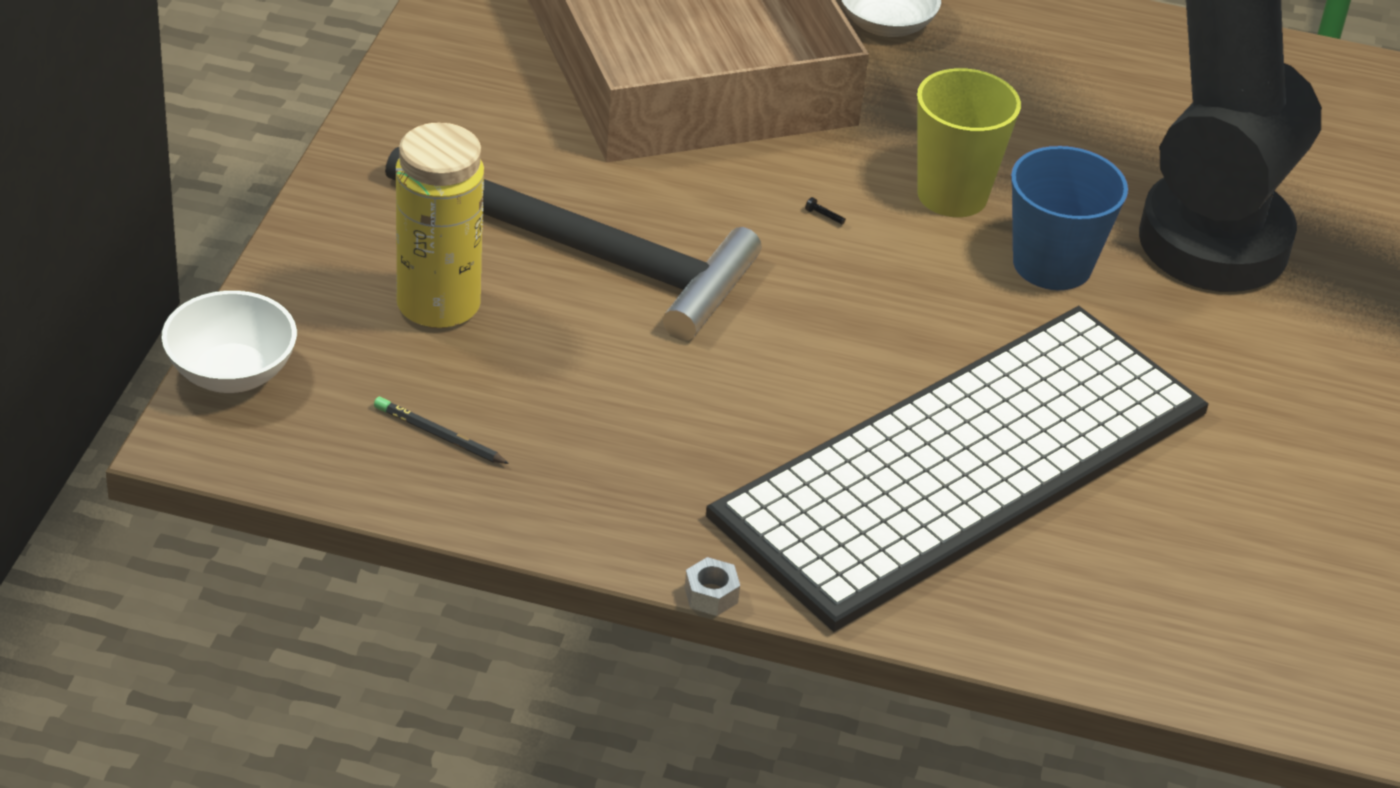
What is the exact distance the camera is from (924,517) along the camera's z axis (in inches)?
71.90

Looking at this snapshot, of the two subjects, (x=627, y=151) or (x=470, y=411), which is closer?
(x=470, y=411)

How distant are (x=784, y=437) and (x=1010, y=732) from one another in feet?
2.400

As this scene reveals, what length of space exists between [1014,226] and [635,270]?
0.283 metres

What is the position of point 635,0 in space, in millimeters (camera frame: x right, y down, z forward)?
(-54, -328, 2271)

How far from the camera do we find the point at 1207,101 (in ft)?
6.492

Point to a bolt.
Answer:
(823, 210)

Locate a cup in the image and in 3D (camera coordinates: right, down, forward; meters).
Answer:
(1063, 214), at (0.275, -0.136, 2.065)

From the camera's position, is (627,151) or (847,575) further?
(627,151)

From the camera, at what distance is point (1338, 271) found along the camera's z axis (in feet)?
6.821

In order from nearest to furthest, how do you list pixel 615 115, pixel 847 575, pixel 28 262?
pixel 847 575, pixel 615 115, pixel 28 262

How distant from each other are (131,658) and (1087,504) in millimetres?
1038

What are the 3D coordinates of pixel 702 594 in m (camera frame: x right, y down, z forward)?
(0.002, 0.129, 1.761)

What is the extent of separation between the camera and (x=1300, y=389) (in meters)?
1.975

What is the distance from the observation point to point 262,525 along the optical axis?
1.823 meters

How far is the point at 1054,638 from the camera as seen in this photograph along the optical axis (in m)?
1.777

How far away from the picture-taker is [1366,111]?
2236 millimetres

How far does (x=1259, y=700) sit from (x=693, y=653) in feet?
2.968

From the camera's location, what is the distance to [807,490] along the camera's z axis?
1.837 metres
